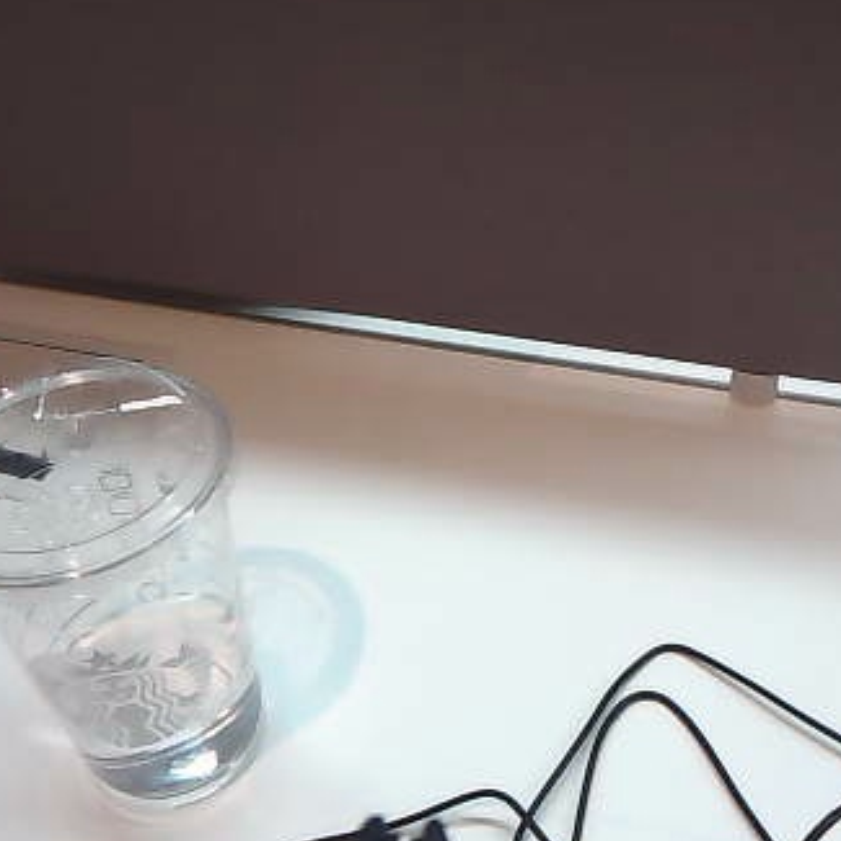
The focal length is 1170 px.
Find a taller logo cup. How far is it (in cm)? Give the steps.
Location: (102, 570)
Edges: (22, 659), (226, 497)
Apparent size = √((226 − 22)² + (659 − 497)²) = 260 px
True size ≈ 7.9 cm
Distance = focal length × true size ÷ apparent size = 1170 × 7.9 ÷ 260 = 35.5 cm
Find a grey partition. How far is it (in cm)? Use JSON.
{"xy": [454, 53], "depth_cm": 47.4}
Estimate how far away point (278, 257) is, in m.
0.591
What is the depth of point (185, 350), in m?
0.635
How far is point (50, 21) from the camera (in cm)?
52.0
